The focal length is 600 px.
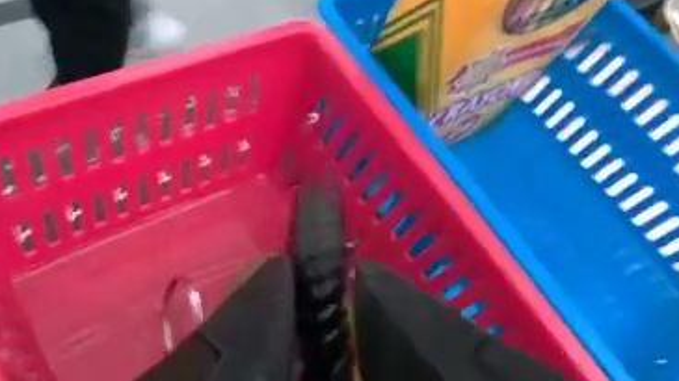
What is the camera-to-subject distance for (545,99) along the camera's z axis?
0.819 ft

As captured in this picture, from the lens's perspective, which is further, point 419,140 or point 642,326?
point 642,326

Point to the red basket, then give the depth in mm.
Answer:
(136, 199), 173 mm

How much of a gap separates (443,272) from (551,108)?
117 millimetres

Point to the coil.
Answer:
[320, 309]

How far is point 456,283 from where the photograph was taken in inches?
6.37

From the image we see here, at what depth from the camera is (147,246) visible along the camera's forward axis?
0.178m

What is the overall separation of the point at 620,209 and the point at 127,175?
184 millimetres

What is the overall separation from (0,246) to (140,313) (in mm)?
42

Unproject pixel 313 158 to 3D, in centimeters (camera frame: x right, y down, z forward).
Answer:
(-0.9, -1.0, 18.8)

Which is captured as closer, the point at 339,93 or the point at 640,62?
the point at 339,93

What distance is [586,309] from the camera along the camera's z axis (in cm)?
22.1

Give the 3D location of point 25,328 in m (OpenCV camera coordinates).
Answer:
(-0.082, 0.036, 0.149)

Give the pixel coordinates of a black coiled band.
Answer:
(319, 264)

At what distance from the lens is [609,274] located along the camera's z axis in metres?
0.231

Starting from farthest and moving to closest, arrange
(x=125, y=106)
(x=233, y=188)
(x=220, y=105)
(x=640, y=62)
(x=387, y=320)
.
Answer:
(x=640, y=62)
(x=233, y=188)
(x=220, y=105)
(x=125, y=106)
(x=387, y=320)

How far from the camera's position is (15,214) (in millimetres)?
146

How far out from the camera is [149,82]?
147 millimetres

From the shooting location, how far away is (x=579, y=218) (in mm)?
241

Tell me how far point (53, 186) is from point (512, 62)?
0.143 metres
